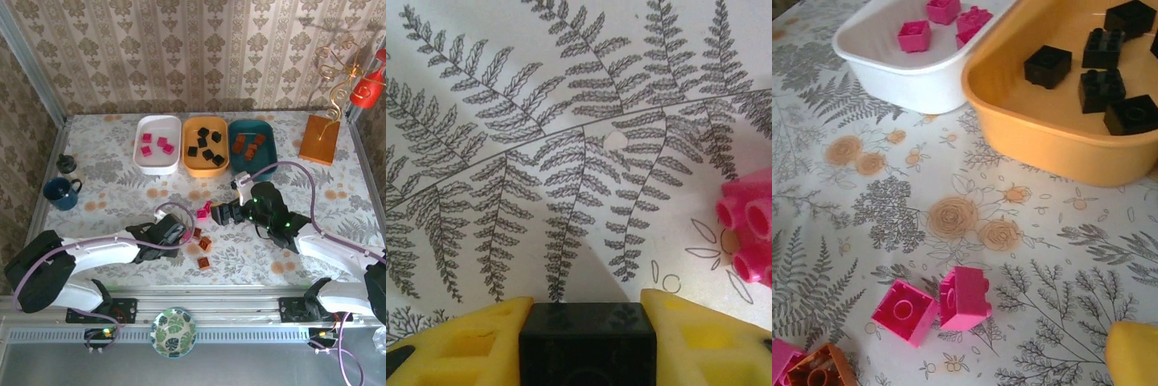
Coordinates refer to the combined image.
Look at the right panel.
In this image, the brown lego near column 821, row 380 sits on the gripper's left.
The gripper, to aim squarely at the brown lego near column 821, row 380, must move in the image down.
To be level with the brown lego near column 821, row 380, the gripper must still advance 3.2 inches.
